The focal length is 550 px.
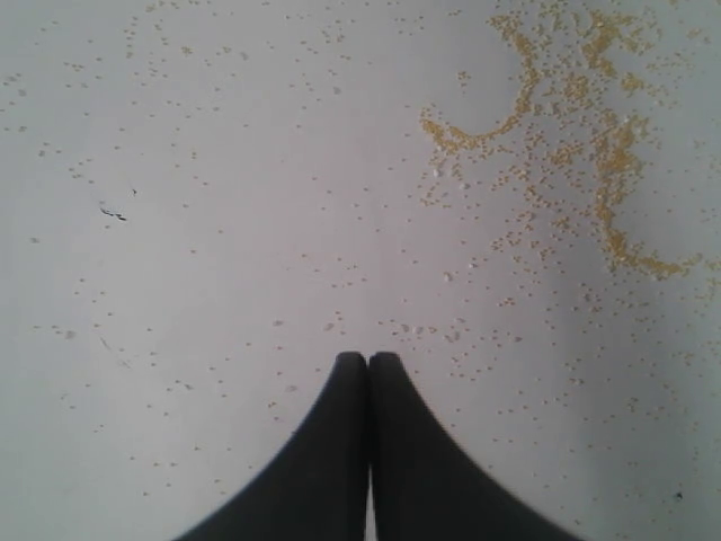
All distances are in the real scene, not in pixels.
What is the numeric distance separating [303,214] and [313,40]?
3.88 inches

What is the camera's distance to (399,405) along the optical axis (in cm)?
9.2

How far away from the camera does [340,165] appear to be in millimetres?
315

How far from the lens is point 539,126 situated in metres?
0.324

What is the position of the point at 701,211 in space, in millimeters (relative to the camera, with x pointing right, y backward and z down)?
(202, -331, -20)

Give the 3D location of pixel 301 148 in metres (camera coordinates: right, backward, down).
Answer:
(-0.033, -0.313, -0.055)

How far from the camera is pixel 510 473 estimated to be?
1.065 feet

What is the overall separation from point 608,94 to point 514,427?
0.202 meters

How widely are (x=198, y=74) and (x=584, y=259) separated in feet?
0.799

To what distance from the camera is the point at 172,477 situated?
308 mm

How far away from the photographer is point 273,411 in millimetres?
312

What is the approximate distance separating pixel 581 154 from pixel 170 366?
26.3 centimetres

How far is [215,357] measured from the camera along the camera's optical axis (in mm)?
309

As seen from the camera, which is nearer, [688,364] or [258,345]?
[258,345]

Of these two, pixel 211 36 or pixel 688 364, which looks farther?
pixel 688 364

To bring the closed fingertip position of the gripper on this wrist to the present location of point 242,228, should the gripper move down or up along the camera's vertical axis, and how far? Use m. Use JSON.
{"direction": "up", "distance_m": 0.042}

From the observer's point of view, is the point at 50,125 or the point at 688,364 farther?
the point at 688,364

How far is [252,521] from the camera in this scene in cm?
6.2

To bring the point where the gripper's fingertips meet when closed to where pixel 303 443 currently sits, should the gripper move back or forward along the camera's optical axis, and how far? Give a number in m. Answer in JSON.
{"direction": "back", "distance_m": 0.039}

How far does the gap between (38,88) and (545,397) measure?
33.1cm

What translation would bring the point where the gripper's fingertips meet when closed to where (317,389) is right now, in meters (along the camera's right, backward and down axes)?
(-0.026, -0.195, 0.050)

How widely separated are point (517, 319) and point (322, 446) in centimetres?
26.3

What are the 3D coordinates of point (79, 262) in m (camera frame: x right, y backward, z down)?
(-0.151, -0.302, 0.009)

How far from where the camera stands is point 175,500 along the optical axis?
1.011 feet

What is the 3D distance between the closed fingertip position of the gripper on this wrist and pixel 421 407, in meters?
0.031
